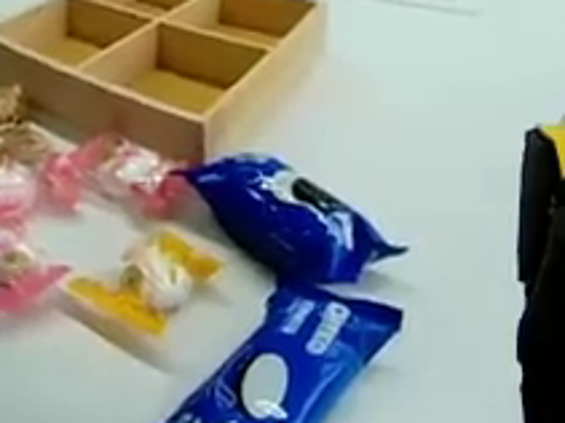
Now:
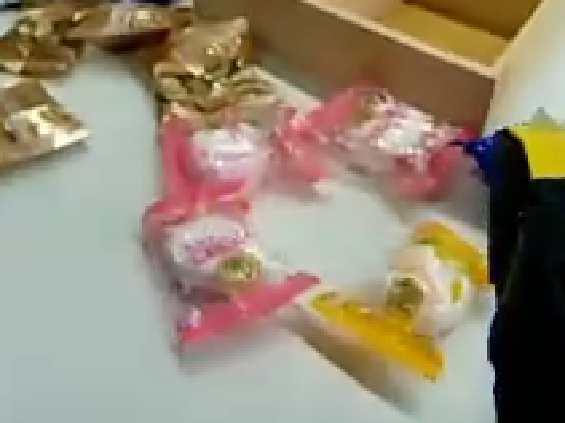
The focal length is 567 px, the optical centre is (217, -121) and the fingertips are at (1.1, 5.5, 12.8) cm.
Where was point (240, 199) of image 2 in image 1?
[15, 217]
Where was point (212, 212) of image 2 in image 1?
out of view
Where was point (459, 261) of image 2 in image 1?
[174, 254]
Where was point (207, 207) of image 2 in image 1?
out of view
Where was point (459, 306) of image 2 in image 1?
[179, 286]
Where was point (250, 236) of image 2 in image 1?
[21, 240]
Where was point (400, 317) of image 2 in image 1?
[130, 292]
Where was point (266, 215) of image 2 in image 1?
[36, 228]
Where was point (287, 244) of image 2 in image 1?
[49, 245]
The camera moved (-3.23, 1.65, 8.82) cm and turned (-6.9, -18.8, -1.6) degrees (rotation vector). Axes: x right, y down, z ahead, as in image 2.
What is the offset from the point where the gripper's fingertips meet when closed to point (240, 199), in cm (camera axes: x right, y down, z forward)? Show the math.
In image 1: (15, 217)
Lens distortion: too large to triangulate
Depth ~ 19.9 cm
Right of the camera ~ 0.9 cm
Down from the camera ~ 12.7 cm
From the fingertips = (right, down, depth) - fingertips = (0.9, 12.7, 19.9) - (1.1, 5.5, 12.8) = (-0.2, 7.2, 7.1) cm
Between the fingers? no
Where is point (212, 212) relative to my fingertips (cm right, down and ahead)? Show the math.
In image 1: out of view, so can't triangulate
Depth ~ 18.9 cm
Right of the camera ~ -0.2 cm
Down from the camera ~ 12.7 cm
From the fingertips = (right, down, depth) - fingertips = (-0.2, 12.7, 18.9) - (1.1, 5.5, 12.8) = (-1.3, 7.2, 6.1) cm
Between the fingers? no
